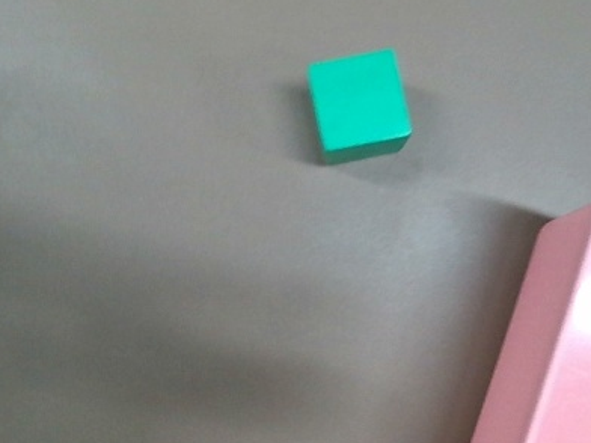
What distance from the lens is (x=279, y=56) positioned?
37.4cm

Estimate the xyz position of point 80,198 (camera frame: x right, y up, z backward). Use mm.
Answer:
(-131, 14, -374)

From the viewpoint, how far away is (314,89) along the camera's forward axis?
320mm

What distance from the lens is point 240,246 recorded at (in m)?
0.367

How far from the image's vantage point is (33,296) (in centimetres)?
37.1

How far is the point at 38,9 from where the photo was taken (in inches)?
15.07

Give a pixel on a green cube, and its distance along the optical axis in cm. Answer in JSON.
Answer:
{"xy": [361, 104], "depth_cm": 31.9}

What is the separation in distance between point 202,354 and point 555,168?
0.252m

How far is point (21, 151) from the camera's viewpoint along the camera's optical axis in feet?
1.238

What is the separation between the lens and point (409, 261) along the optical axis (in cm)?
36.1

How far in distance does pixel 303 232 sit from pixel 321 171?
1.58 inches

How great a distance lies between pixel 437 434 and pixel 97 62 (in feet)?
1.030

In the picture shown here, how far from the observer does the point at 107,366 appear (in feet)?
1.200

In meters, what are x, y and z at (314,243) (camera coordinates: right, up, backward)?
(0.012, -0.014, -0.365)

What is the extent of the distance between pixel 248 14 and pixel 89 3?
97 millimetres
